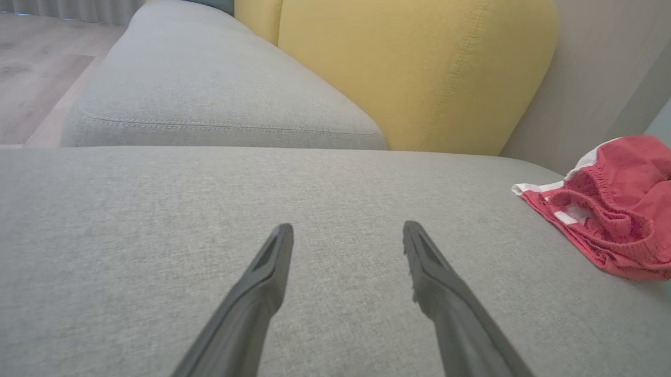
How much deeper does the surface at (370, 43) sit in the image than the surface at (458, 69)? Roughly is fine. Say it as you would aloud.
Twenty centimetres.
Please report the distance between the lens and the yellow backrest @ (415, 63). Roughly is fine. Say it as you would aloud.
Sixty centimetres.
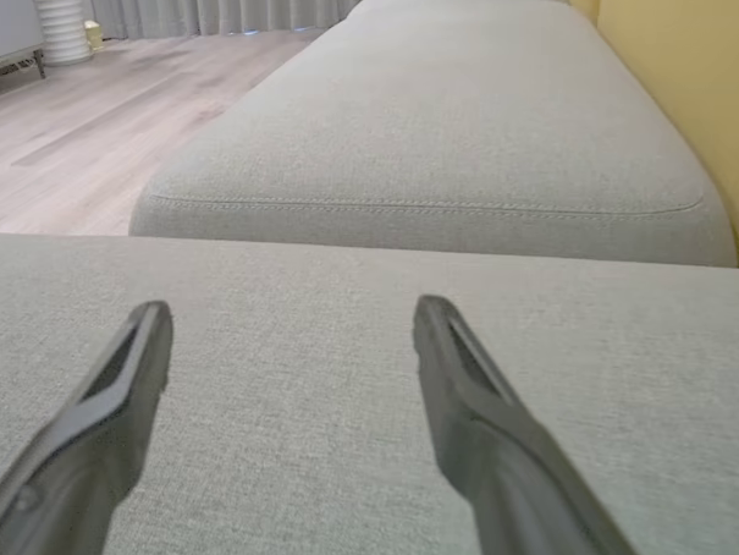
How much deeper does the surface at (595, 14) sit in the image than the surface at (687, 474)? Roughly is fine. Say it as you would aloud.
One hundred twenty centimetres.
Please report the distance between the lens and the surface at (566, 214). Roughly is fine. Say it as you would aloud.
Fifty-two centimetres.
